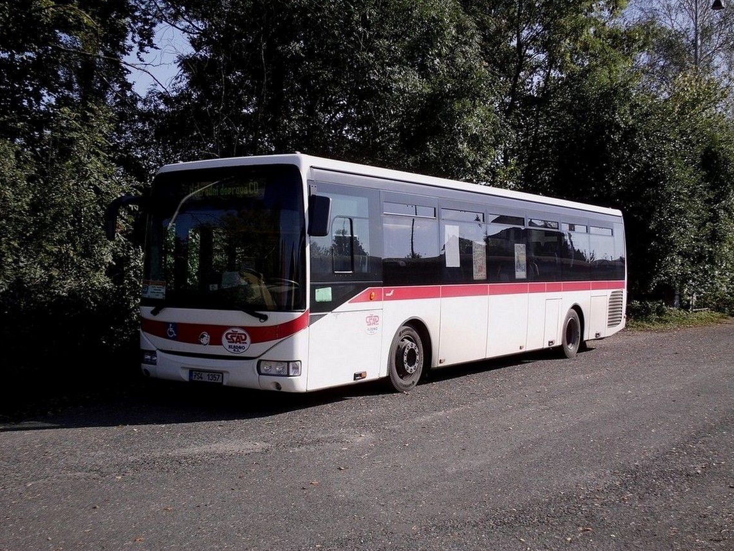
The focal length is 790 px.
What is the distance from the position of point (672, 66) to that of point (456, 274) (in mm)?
35254

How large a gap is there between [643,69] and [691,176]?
7118 mm

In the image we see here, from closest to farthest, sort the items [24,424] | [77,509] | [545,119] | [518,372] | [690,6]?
[77,509] < [24,424] < [518,372] < [545,119] < [690,6]

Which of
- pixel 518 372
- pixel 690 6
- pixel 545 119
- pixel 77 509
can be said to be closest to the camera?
pixel 77 509

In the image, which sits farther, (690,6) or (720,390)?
(690,6)

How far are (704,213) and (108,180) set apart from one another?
2015 centimetres

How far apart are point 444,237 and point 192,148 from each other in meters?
8.68

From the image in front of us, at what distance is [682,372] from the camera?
1337 centimetres

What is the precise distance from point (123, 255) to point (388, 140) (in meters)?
7.47

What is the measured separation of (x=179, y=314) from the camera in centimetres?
968

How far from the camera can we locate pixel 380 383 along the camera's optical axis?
11.9 metres

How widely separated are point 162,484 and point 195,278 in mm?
3697

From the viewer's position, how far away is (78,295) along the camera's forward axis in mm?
11807

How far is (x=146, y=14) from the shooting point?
19.2 m

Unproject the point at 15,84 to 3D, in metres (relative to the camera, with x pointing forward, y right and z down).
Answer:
(16.01, -7.17, -3.90)

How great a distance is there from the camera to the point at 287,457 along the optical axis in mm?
7328

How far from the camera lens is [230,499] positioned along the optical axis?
19.8ft

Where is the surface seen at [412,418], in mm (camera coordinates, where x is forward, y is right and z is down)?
(9204, 528, 1677)

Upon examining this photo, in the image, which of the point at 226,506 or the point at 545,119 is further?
the point at 545,119

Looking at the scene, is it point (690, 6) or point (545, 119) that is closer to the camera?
point (545, 119)

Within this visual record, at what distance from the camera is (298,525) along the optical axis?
17.8ft

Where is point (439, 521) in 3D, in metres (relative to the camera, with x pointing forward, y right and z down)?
(5.55, 0.51, 1.74)

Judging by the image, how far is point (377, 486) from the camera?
21.1ft
